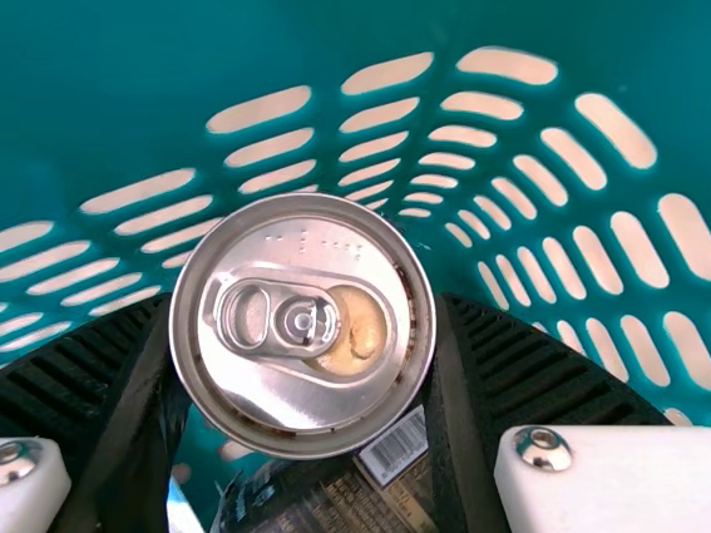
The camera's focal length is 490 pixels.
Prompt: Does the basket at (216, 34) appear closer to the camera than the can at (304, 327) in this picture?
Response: yes

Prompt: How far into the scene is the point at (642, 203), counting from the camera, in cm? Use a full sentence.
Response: The point at (642, 203) is at a depth of 13.7 centimetres.

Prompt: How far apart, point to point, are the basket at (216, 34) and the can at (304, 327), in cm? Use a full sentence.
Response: Going straight from the basket at (216, 34) to the can at (304, 327) covers 5.9 centimetres.

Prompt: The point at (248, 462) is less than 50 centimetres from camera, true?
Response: yes

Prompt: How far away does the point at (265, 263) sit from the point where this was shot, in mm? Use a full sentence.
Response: The depth of the point at (265, 263) is 109 millimetres.

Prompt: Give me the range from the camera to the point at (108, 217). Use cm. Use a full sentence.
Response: The point at (108, 217) lies at roughly 11.5 centimetres from the camera.

